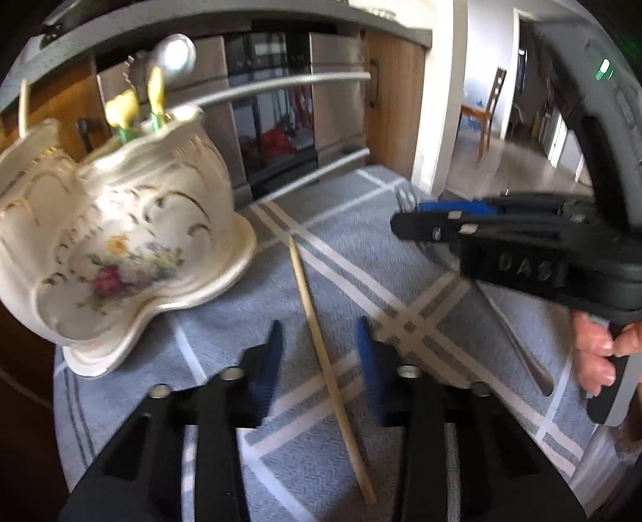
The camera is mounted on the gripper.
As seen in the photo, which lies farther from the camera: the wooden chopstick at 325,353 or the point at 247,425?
I'd go with the wooden chopstick at 325,353.
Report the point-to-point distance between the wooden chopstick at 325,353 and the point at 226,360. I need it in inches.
approx 2.3 in
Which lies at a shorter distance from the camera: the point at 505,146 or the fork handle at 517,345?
The fork handle at 517,345 is nearer.
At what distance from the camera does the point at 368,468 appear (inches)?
I'd estimate 3.5 in.
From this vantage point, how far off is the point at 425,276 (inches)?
Somewhere near 6.7 in.
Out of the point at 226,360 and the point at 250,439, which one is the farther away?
The point at 226,360 lies farther out.
